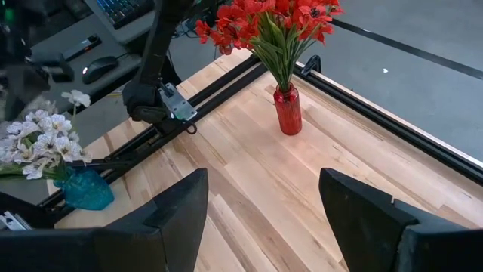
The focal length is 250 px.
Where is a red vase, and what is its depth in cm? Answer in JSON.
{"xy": [287, 99], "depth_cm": 49.5}
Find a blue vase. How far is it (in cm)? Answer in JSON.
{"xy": [87, 192], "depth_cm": 52.9}
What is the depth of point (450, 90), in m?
1.540
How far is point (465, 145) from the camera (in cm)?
132.1
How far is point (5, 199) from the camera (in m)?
0.499
